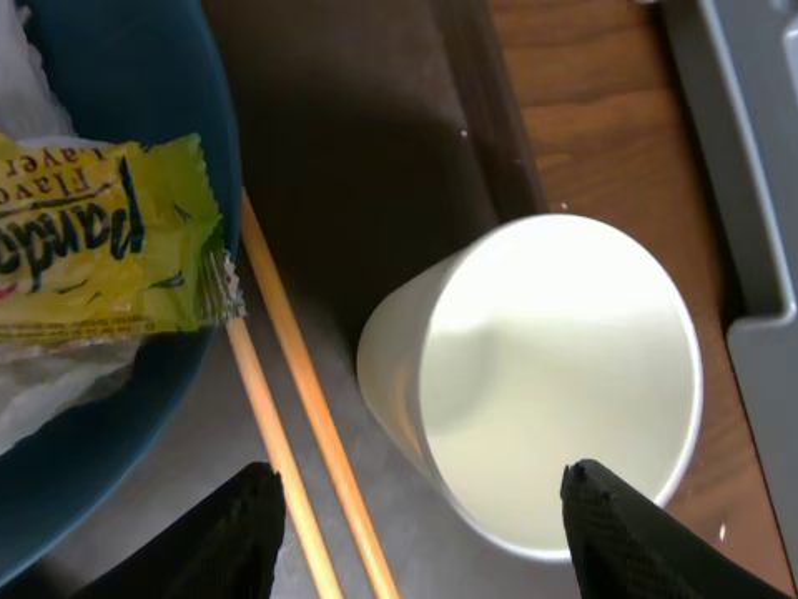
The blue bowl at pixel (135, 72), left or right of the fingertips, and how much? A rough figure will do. 7 cm to the left.
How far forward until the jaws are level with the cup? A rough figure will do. 7 cm.
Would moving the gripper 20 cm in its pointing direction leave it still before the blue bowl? No.
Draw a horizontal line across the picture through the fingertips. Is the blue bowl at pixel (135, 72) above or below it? Above.
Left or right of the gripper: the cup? Right.
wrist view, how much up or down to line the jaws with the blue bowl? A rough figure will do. 6 cm up.
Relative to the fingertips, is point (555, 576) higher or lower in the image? Lower.
